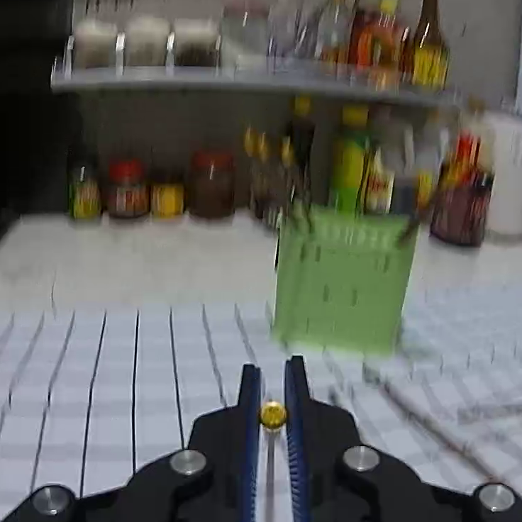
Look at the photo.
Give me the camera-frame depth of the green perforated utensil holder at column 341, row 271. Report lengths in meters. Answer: 0.438 m.
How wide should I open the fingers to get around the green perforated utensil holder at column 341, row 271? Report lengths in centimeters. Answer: 13.5 cm.
